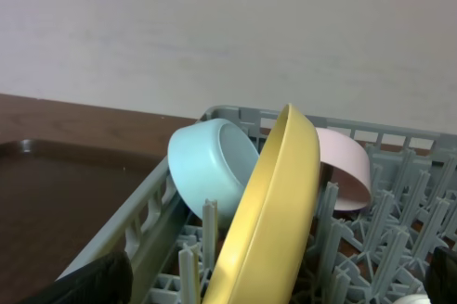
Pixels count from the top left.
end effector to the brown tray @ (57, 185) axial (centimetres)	27
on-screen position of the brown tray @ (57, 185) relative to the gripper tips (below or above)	above
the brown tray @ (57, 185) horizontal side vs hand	left
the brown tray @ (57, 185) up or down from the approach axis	down
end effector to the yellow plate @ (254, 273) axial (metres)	0.01
